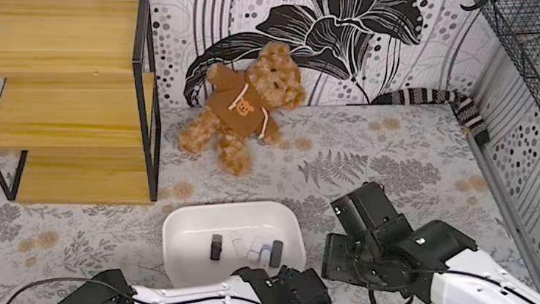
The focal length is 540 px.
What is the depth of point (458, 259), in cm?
56.1
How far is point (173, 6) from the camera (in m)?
1.073
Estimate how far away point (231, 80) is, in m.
1.142
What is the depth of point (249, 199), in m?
1.085
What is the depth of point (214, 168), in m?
1.136
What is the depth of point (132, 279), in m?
0.967
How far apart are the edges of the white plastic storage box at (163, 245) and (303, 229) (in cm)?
25.7
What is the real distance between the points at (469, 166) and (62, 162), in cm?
85.4
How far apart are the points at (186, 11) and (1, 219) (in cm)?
55.4
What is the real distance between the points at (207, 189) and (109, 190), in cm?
19.8
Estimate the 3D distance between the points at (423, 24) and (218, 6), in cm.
43.0
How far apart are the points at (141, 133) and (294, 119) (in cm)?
45.4
